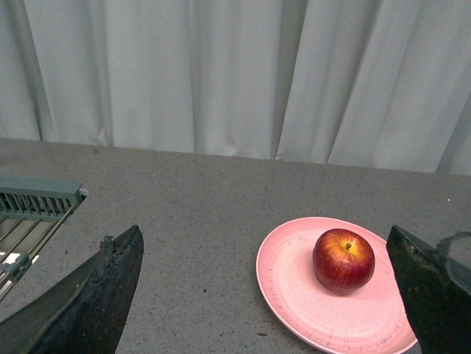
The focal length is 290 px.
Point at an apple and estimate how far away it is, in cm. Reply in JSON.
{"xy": [342, 254], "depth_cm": 37.5}
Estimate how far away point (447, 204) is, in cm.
61.2
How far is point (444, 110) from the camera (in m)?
0.621
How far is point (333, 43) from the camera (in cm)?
57.2
